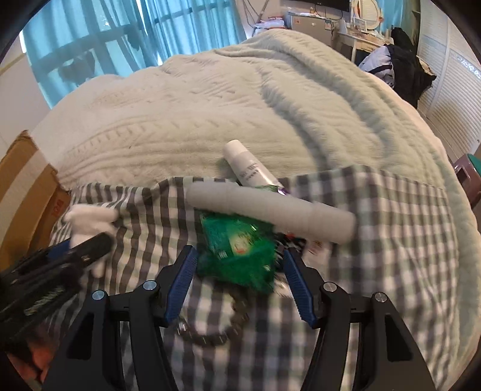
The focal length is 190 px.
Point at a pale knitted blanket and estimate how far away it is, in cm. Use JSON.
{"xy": [304, 110], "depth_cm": 17.3}
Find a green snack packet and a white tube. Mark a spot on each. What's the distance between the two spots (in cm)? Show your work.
Green snack packet: pixel (241, 254), depth: about 11.9 cm
White tube: pixel (313, 220), depth: about 11.7 cm
Gap across the image: about 5.3 cm
Depth gap = 11.9 - 11.7 = 0.2 cm
Straight-line distance = sqrt(gap across the image^2 + depth gap^2) = sqrt(5.3^2 + 0.2^2) = 5.3 cm
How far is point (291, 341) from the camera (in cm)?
10.3
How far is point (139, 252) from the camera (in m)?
0.153
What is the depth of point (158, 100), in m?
0.295
